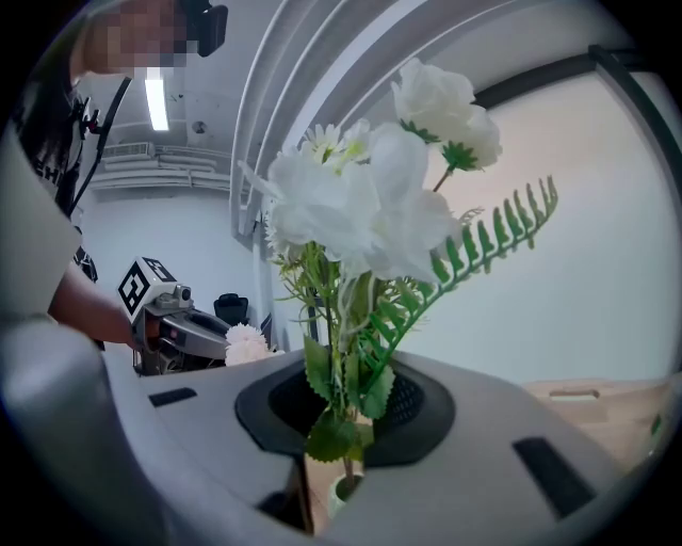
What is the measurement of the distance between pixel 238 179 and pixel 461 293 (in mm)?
1750

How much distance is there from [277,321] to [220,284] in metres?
1.07

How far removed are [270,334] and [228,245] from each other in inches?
63.75

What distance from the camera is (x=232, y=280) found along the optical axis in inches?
84.09

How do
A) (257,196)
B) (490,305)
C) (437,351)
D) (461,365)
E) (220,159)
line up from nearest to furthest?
(490,305) → (461,365) → (437,351) → (257,196) → (220,159)

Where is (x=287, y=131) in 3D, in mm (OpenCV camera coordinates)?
(-348, -853, 777)

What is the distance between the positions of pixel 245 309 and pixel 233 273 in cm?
59.3

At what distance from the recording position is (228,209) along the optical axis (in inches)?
86.89

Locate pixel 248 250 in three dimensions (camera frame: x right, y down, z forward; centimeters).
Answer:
(-151.9, -32.8, 234.6)

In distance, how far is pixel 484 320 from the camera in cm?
53.7

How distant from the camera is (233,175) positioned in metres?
1.06

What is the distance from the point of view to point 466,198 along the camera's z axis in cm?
57.5

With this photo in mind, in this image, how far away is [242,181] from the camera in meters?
1.18

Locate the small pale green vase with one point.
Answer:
(343, 494)

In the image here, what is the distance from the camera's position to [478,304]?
560 mm

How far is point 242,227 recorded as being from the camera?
7.066 feet

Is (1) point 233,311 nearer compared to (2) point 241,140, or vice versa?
(2) point 241,140
